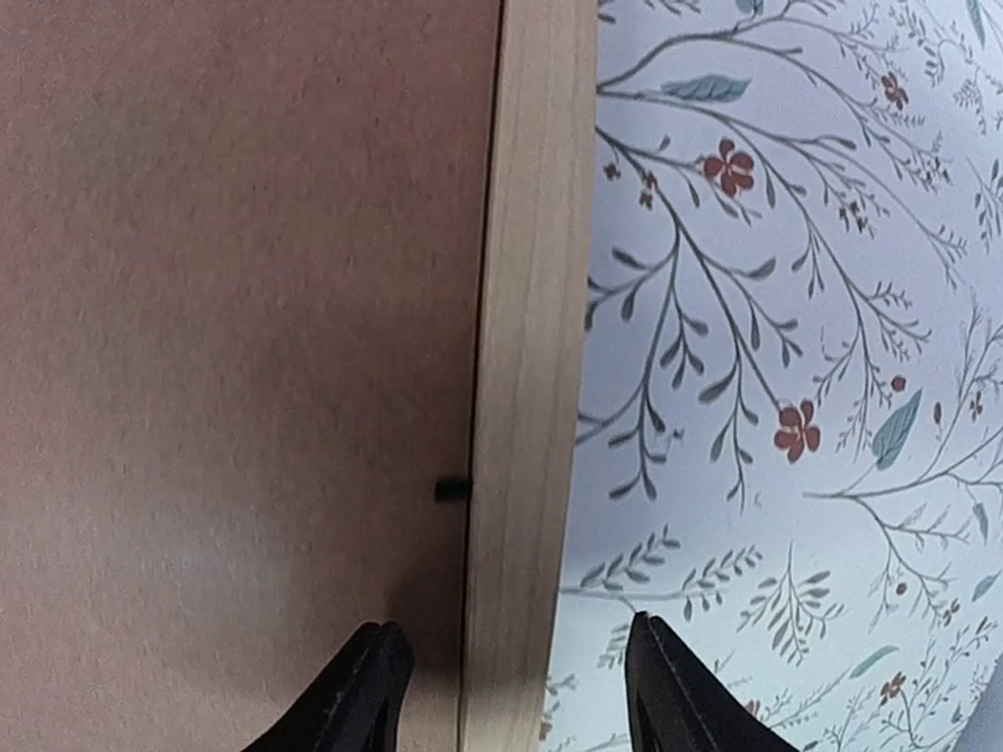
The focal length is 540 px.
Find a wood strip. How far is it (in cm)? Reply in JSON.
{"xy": [544, 118], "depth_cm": 8.8}
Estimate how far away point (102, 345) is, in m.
0.082
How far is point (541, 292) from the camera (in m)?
0.091
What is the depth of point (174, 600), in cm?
8.9
